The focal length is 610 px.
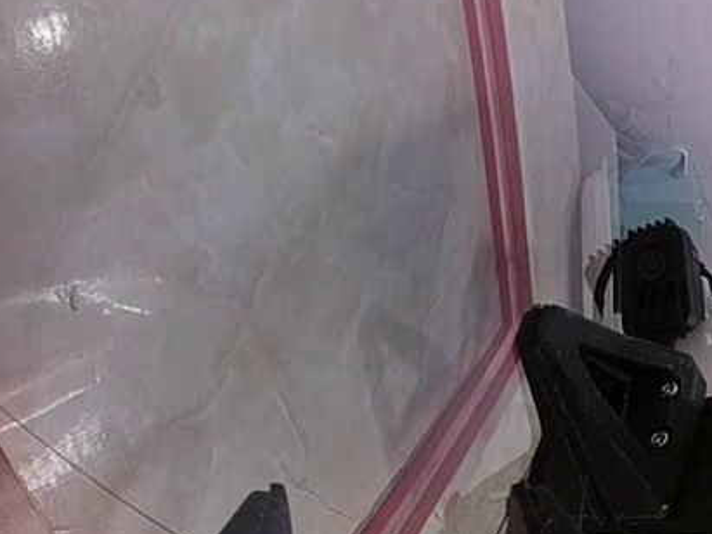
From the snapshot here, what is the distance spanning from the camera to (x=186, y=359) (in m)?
0.159

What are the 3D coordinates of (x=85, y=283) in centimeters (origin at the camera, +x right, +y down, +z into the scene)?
(-6.2, 0.5, 13.1)

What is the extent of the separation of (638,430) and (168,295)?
0.158 meters

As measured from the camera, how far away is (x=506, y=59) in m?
0.318

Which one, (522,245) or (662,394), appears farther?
(522,245)

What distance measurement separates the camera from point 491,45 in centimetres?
32.1

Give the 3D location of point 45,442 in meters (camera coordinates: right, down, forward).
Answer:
(-0.069, 0.040, 0.122)

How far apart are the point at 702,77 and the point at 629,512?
0.540 meters

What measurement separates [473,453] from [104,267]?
0.219 m

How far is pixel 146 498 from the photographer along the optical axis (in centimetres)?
14.7

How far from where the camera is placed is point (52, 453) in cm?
12.3

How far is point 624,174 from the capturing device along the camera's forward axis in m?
0.567

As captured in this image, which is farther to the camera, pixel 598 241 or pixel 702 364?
pixel 598 241

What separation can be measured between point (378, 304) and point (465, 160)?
0.114 meters

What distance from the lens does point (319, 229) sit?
0.688 feet

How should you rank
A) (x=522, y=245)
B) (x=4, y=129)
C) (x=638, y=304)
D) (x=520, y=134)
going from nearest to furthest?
(x=4, y=129), (x=638, y=304), (x=522, y=245), (x=520, y=134)

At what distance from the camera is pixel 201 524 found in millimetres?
165

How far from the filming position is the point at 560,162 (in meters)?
0.512

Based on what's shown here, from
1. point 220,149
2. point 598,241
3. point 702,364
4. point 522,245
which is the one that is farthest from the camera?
point 598,241

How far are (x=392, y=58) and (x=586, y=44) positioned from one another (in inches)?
17.78

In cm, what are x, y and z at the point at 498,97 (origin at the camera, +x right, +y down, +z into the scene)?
(8.1, -9.6, 33.3)

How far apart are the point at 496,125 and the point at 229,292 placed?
0.220 meters

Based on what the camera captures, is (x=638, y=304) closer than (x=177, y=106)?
No
